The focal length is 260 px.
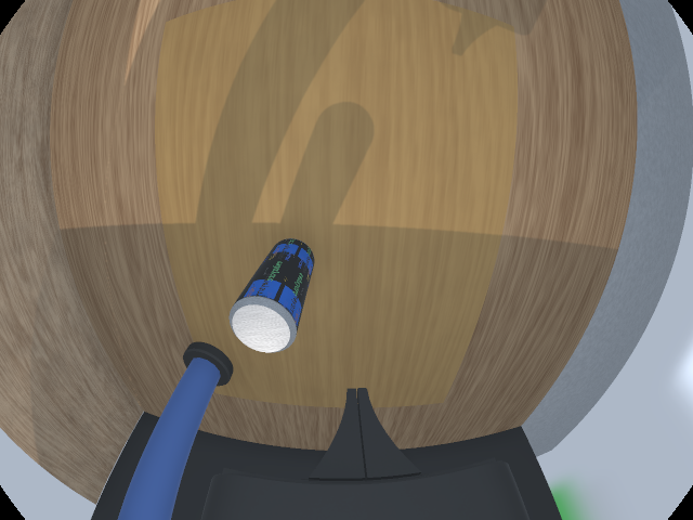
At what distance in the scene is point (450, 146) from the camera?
0.248 m

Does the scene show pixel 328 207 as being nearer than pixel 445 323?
Yes

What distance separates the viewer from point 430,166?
0.843 ft

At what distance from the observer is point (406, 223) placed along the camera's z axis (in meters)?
0.283

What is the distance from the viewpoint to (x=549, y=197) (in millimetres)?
266

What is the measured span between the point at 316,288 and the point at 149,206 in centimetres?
25.4

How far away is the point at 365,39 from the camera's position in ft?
0.658

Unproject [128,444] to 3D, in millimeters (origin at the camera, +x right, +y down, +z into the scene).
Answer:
(-586, 496, 379)

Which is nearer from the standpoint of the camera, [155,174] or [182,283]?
[155,174]

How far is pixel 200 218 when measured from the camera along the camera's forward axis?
0.277 meters

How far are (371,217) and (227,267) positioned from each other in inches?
7.43

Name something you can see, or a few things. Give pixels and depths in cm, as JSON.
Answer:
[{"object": "can", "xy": [274, 298], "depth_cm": 17.4}]

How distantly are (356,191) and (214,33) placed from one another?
263 millimetres

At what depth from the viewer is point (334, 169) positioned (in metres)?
0.259

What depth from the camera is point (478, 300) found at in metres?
0.326

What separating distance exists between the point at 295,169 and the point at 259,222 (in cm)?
7.4

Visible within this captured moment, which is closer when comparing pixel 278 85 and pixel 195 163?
pixel 278 85

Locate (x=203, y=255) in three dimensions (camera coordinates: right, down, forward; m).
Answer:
(-0.185, -0.006, 0.297)
